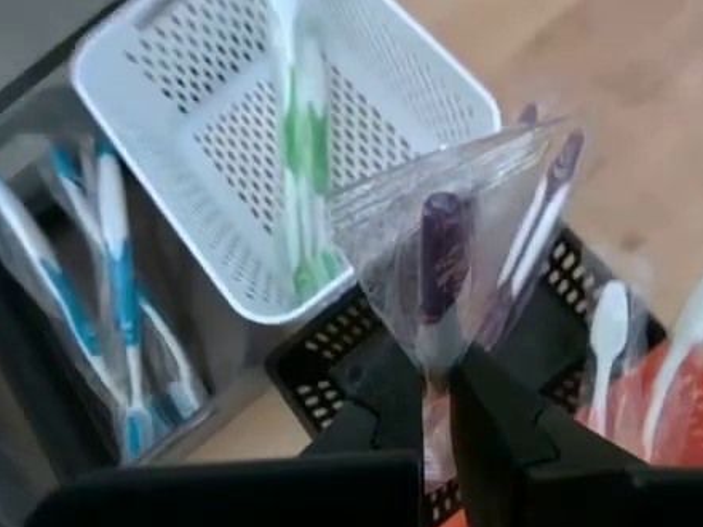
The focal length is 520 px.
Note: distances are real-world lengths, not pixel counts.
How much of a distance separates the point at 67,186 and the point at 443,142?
21.7 centimetres

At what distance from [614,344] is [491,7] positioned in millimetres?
238

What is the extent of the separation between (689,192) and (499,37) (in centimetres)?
15.0

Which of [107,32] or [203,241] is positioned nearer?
[203,241]

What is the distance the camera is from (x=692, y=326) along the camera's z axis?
7.80 inches

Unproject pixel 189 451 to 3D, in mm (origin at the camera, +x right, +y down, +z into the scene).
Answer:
(-91, 105, 295)

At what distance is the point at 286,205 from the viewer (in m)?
0.29

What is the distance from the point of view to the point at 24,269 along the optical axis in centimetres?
28.5

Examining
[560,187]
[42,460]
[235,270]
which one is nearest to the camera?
[560,187]

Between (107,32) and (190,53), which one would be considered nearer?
(107,32)

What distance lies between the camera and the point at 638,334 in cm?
20.3

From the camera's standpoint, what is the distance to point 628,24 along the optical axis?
30.9 cm

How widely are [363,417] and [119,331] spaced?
10.13 inches

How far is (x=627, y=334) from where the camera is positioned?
7.97 inches

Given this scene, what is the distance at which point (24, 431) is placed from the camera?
0.31 m

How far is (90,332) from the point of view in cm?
29.3

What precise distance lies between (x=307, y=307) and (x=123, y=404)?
0.14 metres

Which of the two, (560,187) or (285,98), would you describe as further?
(285,98)

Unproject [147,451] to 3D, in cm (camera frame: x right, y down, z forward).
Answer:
(-10.3, 9.6, 26.9)

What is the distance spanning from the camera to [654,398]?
8.05 inches

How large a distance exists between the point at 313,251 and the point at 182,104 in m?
0.14

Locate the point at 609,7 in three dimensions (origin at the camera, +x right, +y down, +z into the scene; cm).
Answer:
(16.3, -16.2, 31.4)

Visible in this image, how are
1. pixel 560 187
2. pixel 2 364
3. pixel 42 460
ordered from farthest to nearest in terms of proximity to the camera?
pixel 2 364
pixel 42 460
pixel 560 187
